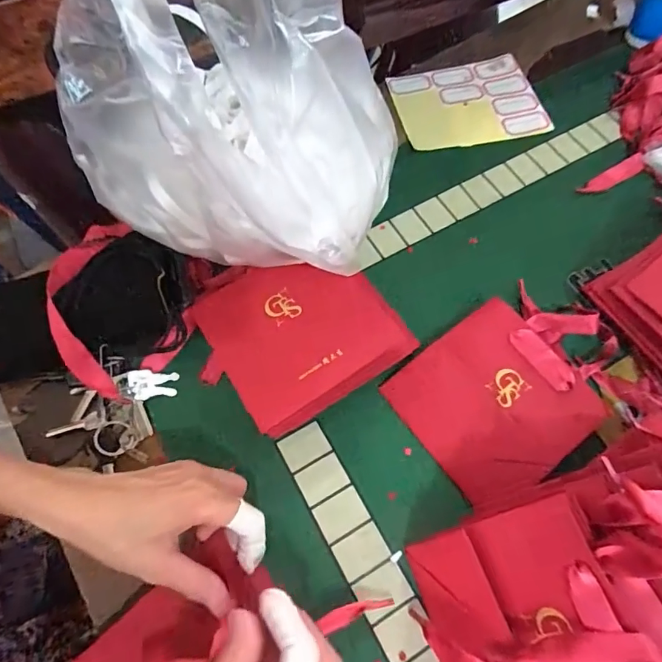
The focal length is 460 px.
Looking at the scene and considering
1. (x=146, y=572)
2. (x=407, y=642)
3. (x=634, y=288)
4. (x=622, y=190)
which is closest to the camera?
(x=146, y=572)

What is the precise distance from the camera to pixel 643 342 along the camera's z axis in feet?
1.319

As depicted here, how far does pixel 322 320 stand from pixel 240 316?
76mm

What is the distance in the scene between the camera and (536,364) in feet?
1.305

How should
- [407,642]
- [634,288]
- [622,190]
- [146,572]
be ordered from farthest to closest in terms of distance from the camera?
[622,190] → [634,288] → [407,642] → [146,572]

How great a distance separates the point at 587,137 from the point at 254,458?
508 mm

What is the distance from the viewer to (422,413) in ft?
1.316

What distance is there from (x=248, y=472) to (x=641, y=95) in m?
0.589

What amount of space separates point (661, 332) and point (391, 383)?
0.746ft

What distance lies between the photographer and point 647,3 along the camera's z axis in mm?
555

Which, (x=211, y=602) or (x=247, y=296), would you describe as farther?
(x=247, y=296)

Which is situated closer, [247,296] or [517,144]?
[247,296]

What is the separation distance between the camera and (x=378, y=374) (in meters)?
0.406

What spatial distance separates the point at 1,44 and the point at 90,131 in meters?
0.088

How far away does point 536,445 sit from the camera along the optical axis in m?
0.380

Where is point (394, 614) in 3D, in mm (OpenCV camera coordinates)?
(48, 211, 340)

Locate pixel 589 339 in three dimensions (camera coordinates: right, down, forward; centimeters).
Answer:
(24.4, 0.8, 43.1)

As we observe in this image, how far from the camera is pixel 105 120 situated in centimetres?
32.3

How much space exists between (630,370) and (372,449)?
0.820 ft

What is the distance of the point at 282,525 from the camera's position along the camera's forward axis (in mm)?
367

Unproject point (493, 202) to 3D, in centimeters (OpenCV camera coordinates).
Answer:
(17.7, -14.0, 49.6)

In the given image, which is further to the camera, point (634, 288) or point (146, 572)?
point (634, 288)

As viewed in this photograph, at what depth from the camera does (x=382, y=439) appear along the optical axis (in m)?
0.396
